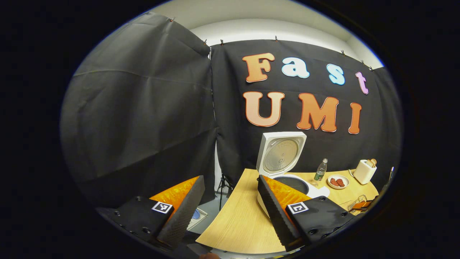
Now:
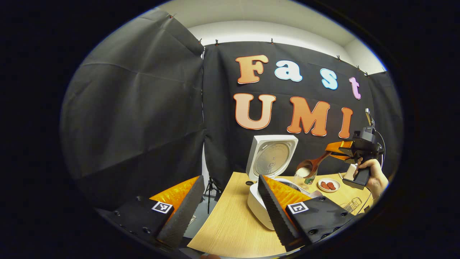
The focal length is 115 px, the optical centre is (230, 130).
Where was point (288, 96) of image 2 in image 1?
[296, 92]
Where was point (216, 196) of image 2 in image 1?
[228, 193]
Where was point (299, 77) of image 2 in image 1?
[307, 74]
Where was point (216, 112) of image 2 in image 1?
[227, 111]
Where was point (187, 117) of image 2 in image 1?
[199, 116]
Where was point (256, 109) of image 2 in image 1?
[266, 106]
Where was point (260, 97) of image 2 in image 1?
[269, 94]
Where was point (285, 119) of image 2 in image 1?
[295, 116]
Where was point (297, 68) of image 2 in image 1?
[303, 65]
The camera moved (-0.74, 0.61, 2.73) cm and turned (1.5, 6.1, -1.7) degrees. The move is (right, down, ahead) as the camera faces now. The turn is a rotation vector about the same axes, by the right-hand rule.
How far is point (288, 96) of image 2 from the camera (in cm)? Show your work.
In image 1: (296, 92)
Lens distortion: too large to triangulate
Depth by eye ~ 76.1 cm
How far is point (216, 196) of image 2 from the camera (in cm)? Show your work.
In image 1: (228, 193)
Lens distortion: too large to triangulate
Depth by eye ~ 115.8 cm
